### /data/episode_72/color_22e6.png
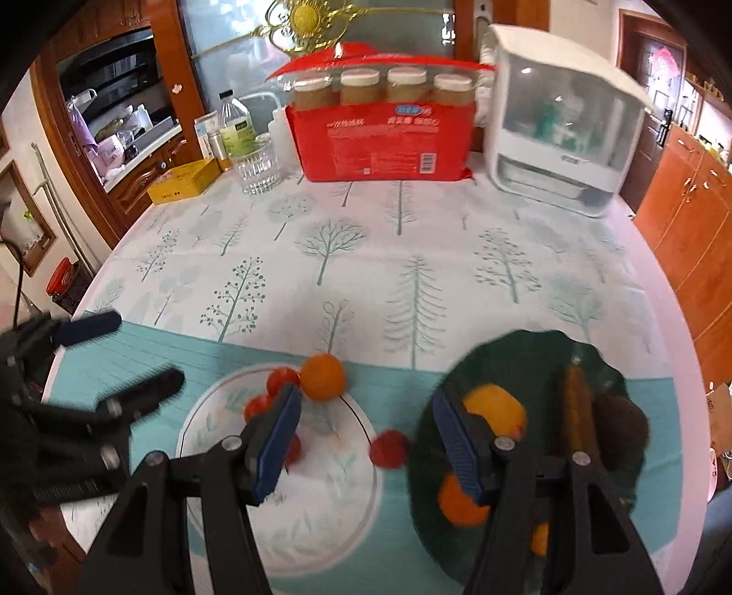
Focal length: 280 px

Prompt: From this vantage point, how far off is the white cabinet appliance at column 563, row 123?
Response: 27.4 cm

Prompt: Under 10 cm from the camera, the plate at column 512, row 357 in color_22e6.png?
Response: Nope

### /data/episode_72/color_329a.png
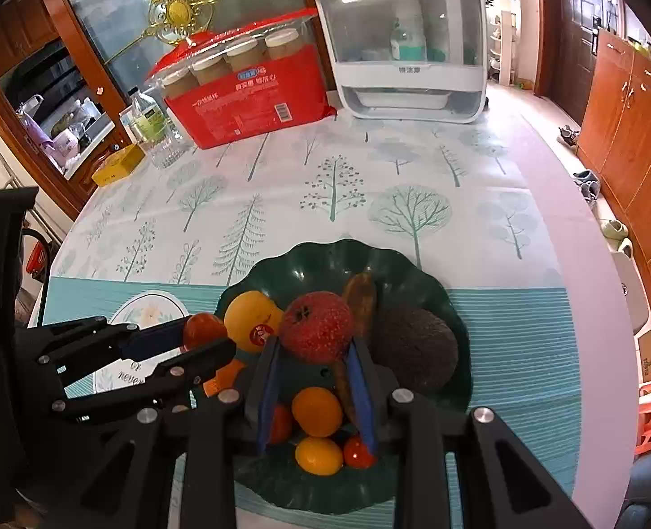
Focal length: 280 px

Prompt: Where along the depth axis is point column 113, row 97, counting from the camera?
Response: 52.9 cm

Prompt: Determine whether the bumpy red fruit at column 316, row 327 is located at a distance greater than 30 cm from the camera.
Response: Nope

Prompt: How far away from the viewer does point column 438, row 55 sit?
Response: 29.9 cm

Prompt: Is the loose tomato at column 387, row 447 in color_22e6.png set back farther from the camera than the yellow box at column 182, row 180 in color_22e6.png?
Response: Nope

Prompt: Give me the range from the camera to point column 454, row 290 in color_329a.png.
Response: 24.4 cm

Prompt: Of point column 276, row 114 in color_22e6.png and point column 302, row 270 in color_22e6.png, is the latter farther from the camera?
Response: Nope

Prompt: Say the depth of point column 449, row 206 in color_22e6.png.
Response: 38.8 cm

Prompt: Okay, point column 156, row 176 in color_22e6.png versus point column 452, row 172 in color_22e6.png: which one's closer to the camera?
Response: Point column 452, row 172 in color_22e6.png

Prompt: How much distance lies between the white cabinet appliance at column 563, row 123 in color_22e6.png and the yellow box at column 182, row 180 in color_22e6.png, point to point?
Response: 73.4 cm

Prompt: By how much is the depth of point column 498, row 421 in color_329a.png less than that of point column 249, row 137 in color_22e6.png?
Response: 41.7 cm

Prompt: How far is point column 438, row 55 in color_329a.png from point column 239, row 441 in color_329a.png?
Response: 47.8 cm

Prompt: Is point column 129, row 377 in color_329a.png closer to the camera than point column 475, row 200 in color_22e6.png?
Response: Yep

